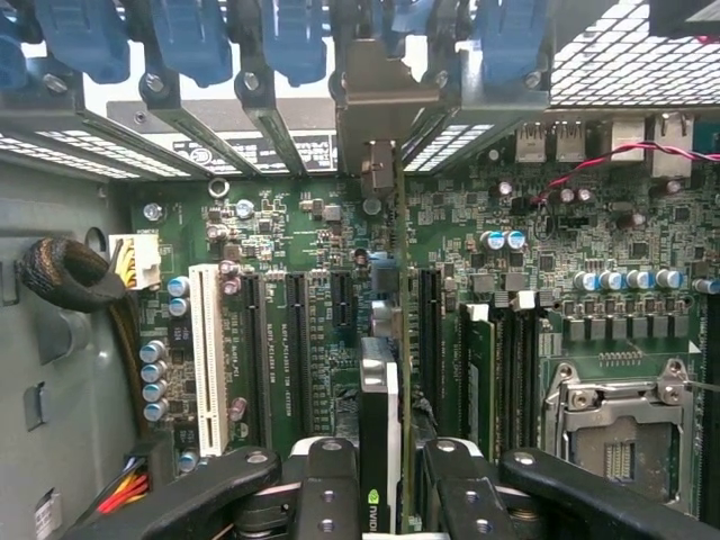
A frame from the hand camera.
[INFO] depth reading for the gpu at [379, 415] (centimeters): 12.4
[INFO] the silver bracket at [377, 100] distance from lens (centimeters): 9.5
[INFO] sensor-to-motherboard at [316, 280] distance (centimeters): 20.7
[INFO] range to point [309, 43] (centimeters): 8.4
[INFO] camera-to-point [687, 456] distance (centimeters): 22.1
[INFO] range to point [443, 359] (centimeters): 21.2
